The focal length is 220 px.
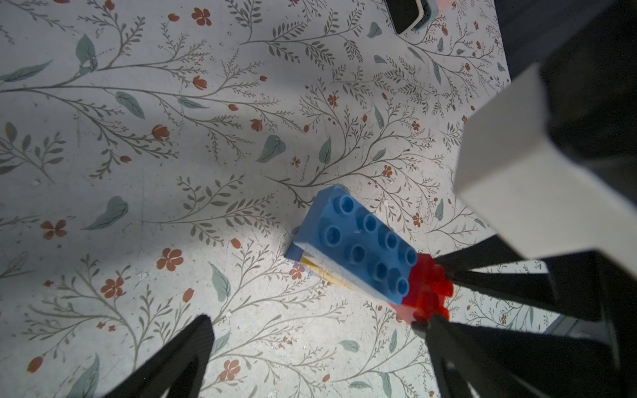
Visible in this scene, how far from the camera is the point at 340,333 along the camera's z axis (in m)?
0.227

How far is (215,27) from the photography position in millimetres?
206

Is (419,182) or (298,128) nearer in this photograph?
(298,128)

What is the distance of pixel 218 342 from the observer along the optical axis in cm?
17.8

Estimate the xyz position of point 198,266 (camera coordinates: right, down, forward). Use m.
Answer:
(-0.095, 0.050, 0.177)

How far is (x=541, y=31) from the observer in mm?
482

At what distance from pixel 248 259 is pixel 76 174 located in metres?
0.130

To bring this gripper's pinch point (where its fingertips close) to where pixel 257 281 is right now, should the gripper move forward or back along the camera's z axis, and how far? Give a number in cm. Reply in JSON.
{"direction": "forward", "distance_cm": 10.1}

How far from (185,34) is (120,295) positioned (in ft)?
0.663

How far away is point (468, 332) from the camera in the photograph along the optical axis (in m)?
0.094

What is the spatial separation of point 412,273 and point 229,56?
0.229 meters

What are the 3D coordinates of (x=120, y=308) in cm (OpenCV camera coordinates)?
(-13.6, 7.1, 15.4)

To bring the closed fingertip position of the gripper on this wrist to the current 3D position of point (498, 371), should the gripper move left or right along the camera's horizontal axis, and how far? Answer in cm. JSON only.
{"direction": "right", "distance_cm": 5.2}

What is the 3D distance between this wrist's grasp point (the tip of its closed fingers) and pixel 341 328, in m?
0.154

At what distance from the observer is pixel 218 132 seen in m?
0.196

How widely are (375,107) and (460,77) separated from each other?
220mm

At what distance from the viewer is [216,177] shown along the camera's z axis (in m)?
0.191

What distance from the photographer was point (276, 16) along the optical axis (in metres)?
0.237

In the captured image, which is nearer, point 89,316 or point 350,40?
point 89,316

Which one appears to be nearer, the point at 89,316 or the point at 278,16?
the point at 89,316

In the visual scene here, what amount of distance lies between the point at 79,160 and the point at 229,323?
0.507ft

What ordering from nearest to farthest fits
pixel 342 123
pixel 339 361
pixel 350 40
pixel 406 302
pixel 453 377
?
pixel 453 377
pixel 406 302
pixel 339 361
pixel 342 123
pixel 350 40

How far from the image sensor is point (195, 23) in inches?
7.79

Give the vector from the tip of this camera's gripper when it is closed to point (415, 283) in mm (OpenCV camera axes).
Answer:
(55, -6, 29)

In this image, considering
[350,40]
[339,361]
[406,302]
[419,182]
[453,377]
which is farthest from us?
[419,182]

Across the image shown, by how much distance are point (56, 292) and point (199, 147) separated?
12.6 cm

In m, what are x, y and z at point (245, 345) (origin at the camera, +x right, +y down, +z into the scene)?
(-0.060, 0.114, 0.186)
